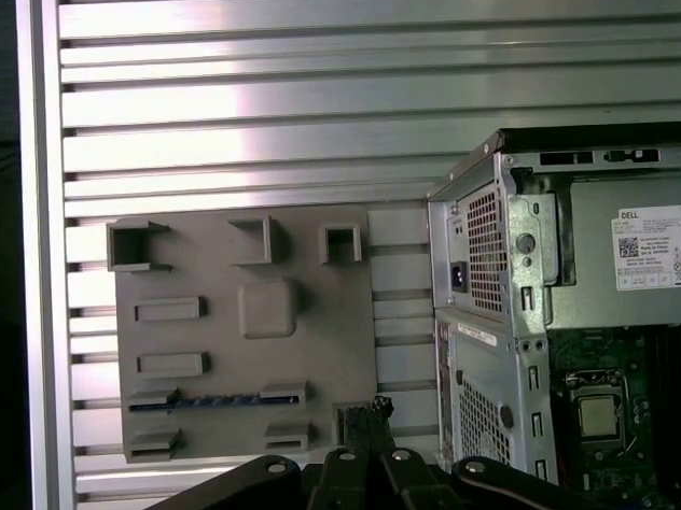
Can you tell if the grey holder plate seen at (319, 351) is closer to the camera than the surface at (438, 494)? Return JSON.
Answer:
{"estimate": false}
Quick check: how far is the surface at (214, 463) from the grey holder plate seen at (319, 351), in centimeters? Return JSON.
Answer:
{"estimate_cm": 13.2}
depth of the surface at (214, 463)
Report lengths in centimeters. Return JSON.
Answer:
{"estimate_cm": 36.1}
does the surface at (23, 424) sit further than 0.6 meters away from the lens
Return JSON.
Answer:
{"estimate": true}
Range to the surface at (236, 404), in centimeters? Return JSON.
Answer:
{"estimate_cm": 34.4}
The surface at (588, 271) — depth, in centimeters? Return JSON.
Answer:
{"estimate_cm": 21.8}
